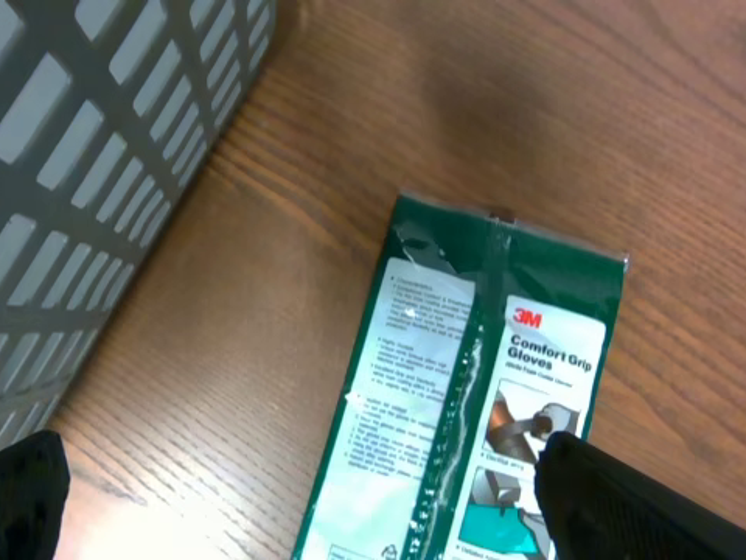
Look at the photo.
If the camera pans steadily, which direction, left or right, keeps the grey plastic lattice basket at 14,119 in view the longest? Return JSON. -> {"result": "left"}
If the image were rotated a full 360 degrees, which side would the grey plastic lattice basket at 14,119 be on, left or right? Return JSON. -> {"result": "left"}
